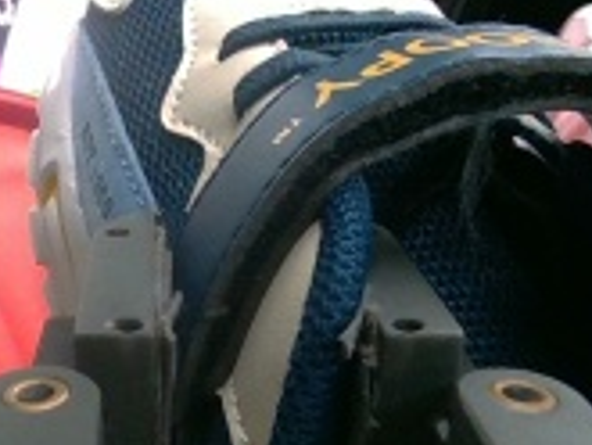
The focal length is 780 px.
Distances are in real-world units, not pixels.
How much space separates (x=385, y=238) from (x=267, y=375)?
1.01 inches

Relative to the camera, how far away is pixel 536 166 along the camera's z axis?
0.396 ft

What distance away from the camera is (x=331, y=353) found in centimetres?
8.7

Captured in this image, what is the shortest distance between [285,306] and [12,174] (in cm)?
21.1

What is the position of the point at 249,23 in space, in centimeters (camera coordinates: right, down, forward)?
(-0.8, -3.3, 13.2)

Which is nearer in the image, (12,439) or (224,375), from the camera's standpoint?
(12,439)

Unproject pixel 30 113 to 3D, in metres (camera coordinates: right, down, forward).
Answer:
(-0.098, -0.041, 0.281)

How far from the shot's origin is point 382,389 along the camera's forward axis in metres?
0.083

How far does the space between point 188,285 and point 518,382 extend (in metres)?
0.040

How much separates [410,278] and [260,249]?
1.8cm

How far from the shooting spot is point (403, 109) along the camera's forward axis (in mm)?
91

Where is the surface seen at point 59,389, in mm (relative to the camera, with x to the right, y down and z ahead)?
(-23, 16, 73)

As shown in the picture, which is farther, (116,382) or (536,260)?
(536,260)

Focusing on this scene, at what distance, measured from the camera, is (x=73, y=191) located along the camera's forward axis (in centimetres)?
13.7

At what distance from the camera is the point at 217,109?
0.124m

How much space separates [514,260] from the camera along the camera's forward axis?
130 millimetres

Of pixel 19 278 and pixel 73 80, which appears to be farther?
pixel 19 278

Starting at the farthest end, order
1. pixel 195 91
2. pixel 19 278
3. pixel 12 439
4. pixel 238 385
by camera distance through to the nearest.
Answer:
pixel 19 278, pixel 195 91, pixel 238 385, pixel 12 439

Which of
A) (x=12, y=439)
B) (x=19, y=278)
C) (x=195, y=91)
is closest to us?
(x=12, y=439)

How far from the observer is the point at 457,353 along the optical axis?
0.083 meters

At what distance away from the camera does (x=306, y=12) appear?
13.5 cm
